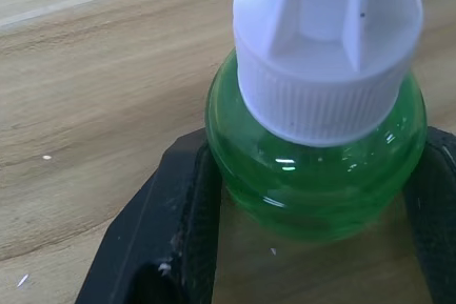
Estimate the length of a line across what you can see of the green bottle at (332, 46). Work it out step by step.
Real size ≈ 2.5 cm
Edge pixels: (236, 46), (415, 46)
Size in the image = 415 - 236 = 179 px
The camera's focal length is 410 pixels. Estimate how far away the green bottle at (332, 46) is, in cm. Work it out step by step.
Depth = focal length × real size / size in the image = 410 × 2.5 / 179 = 5.7 cm
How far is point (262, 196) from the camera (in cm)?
7.1
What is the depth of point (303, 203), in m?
0.069
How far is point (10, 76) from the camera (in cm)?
11.4
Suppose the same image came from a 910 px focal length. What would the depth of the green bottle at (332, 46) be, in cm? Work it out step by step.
Depth = focal length × real size / size in the image = 910 × 2.5 / 179 = 12.7 cm
